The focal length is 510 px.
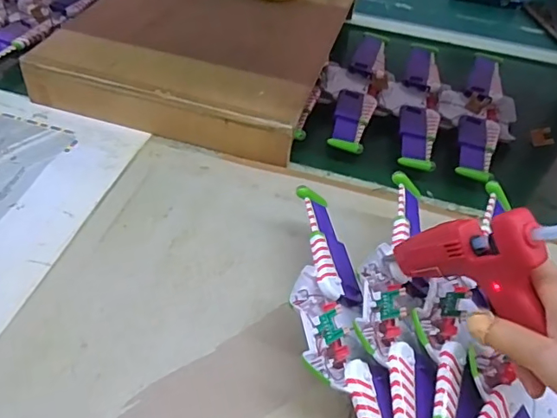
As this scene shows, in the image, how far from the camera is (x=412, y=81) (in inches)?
29.16

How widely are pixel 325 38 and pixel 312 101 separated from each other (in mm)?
114

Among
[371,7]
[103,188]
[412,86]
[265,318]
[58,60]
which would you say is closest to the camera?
[265,318]

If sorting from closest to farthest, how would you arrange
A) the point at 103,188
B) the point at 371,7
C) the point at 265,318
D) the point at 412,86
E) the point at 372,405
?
the point at 372,405 → the point at 265,318 → the point at 103,188 → the point at 412,86 → the point at 371,7

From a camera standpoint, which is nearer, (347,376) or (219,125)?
(347,376)

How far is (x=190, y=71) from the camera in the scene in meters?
0.635

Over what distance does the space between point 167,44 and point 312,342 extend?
46.7cm

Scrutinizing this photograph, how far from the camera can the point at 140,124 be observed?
63.4 cm

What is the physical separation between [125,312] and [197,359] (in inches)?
3.20

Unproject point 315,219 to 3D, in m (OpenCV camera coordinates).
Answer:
(0.034, 0.010, 0.471)

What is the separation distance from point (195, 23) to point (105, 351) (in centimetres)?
49.1

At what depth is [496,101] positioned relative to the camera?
0.725m

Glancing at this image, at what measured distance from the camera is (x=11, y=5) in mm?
807

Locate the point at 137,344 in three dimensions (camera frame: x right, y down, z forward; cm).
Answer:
(-12.2, 11.7, 43.5)

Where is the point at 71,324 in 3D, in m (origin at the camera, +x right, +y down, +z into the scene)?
(-0.182, 0.102, 0.441)

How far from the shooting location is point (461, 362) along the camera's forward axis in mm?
389

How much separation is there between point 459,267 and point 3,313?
0.382 metres

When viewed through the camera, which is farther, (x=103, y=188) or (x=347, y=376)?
(x=103, y=188)

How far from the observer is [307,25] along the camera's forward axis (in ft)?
2.416

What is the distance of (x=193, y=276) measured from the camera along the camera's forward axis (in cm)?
49.1

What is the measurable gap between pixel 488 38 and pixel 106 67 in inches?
25.87

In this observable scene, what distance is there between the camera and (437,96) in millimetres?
729
